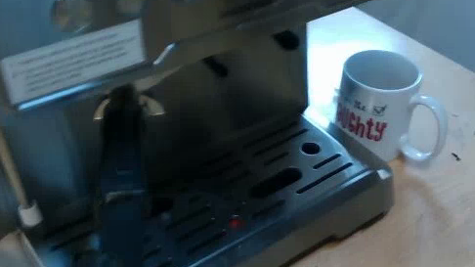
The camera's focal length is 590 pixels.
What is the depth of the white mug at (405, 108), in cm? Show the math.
Real size ≈ 10.7 cm
Edges: (338, 99), (445, 114)
Apparent size = √((445 - 338)² + (114 - 99)²) = 108 px
Depth = focal length · real size / apparent size = 590 · 10.7 / 108 = 58.5 cm
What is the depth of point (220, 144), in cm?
55.1
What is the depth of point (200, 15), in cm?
32.7
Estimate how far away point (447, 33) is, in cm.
157.7
